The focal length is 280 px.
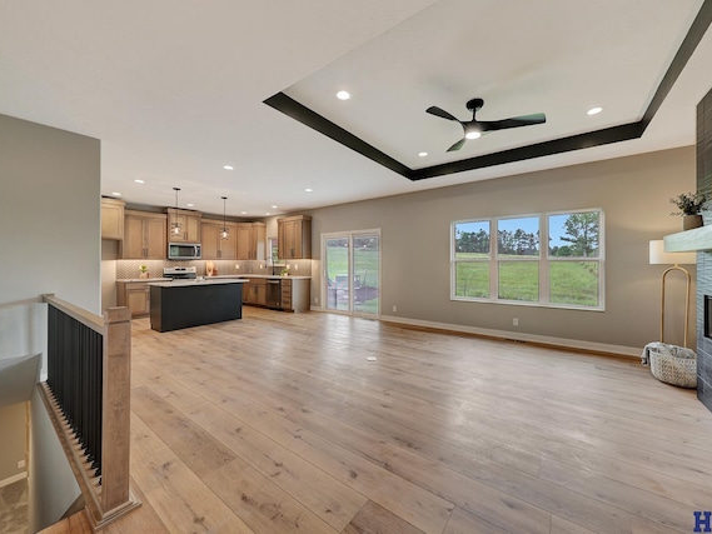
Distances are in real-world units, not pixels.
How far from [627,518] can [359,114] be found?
3.79 meters

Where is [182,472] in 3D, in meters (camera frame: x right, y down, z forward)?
(-1.08, 1.29, 1.85)

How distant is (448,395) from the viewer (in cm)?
272

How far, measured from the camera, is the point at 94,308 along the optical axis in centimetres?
342

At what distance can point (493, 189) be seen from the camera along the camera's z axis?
4898 mm

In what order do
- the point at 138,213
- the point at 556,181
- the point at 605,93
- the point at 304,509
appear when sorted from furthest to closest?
the point at 138,213 > the point at 556,181 > the point at 605,93 > the point at 304,509

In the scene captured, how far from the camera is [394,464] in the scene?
1.82m

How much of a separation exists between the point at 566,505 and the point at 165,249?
8837 millimetres

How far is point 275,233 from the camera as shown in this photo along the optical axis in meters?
9.10

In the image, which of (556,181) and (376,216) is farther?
(376,216)

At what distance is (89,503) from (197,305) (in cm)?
467

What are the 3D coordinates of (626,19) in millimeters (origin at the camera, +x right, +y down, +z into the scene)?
(1858, -1694, 1816)

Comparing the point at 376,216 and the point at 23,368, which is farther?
the point at 376,216

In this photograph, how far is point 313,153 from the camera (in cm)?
386

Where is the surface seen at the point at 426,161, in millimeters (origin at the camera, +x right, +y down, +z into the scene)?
(1210, -1770, 4697)

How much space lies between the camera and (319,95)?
9.39 ft

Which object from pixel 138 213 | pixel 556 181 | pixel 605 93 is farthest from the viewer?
pixel 138 213

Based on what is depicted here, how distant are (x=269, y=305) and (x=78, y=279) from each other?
4941mm

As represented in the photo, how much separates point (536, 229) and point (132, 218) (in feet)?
28.8

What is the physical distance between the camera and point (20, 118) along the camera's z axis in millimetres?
2997

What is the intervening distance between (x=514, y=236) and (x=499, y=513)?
14.1 ft

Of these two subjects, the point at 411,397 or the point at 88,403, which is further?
the point at 411,397

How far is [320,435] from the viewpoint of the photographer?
2.16 m
